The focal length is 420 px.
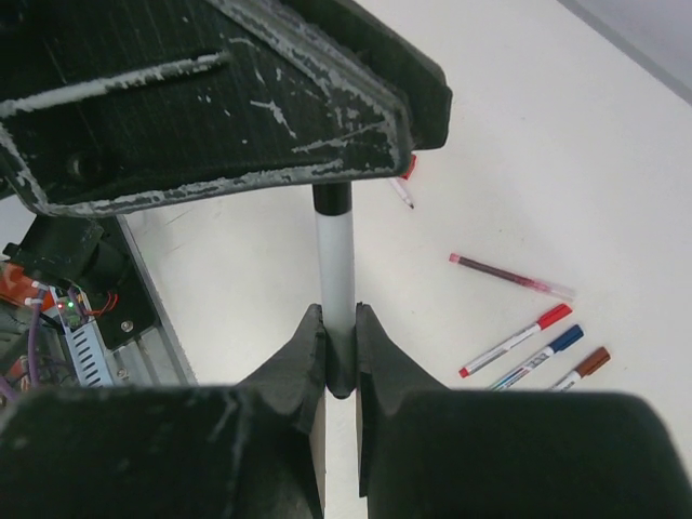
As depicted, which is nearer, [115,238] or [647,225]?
[647,225]

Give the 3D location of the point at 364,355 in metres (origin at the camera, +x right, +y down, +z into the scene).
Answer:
(0.004, 0.021, 0.095)

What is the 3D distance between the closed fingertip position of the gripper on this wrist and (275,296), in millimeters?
371

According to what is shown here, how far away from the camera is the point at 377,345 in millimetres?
101

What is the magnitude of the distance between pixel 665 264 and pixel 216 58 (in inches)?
21.57

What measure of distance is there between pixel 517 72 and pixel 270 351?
1.649 feet

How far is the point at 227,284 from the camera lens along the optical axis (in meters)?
0.522

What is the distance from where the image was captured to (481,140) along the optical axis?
1.811ft

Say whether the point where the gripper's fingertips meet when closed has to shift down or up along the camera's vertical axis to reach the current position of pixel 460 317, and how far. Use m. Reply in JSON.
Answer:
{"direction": "down", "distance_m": 0.044}

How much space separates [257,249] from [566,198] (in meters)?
0.386

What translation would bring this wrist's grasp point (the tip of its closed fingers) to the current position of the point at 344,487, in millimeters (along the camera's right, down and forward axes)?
(-2, 211, 277)

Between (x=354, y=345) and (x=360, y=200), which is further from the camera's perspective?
(x=360, y=200)

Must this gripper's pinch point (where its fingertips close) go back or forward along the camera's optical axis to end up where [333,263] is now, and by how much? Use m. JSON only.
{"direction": "back", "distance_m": 0.042}

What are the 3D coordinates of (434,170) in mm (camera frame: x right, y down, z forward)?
(112, -119, 544)

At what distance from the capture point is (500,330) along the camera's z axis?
0.462m

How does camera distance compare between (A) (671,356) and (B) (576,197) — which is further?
(B) (576,197)

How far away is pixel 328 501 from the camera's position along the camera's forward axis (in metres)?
0.424

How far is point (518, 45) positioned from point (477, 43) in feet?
0.190

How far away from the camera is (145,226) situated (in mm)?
569

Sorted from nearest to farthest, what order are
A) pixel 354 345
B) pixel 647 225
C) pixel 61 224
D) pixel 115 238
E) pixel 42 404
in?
1. pixel 42 404
2. pixel 354 345
3. pixel 61 224
4. pixel 647 225
5. pixel 115 238

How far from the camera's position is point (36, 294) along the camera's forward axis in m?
0.556

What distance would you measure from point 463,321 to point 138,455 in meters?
0.466

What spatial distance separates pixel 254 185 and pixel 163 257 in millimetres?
515

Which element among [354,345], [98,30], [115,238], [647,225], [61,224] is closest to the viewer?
[98,30]

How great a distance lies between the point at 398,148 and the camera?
0.234 ft

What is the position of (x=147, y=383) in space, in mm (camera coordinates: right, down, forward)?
(-235, 142, 490)

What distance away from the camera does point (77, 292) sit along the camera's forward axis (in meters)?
0.555
